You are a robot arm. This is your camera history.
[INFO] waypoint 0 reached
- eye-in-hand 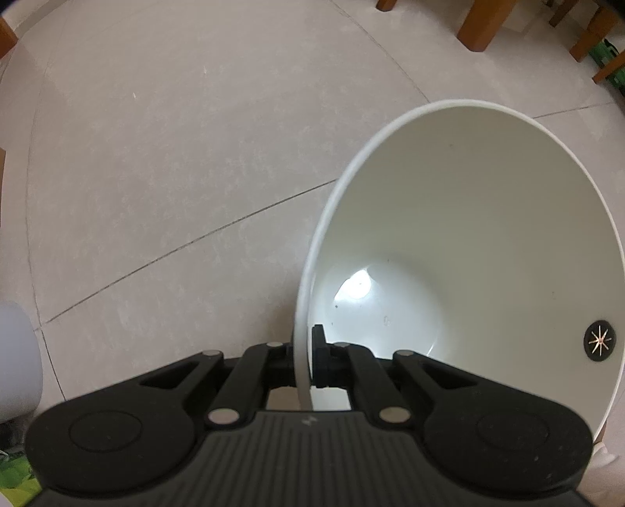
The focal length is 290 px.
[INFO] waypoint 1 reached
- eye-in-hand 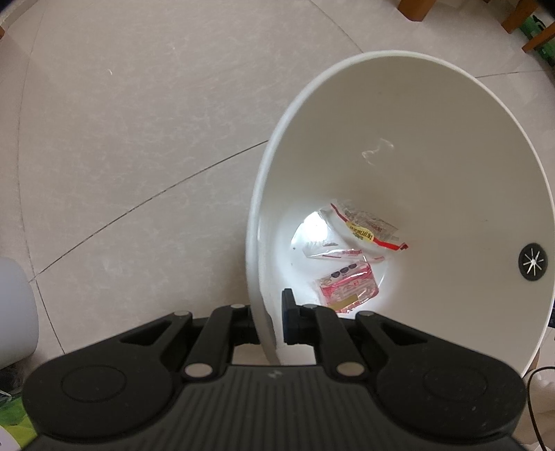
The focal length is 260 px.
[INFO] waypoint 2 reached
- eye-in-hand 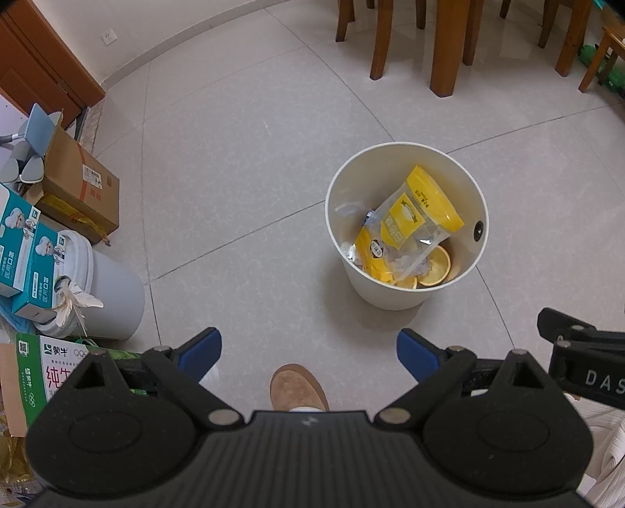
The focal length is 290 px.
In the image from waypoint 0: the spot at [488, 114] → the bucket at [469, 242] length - 112 mm.
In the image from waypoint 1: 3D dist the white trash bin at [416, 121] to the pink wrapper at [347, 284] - 212 mm.
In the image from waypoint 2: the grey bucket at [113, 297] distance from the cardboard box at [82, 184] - 390 mm.
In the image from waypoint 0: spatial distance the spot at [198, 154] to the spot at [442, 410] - 444 mm.
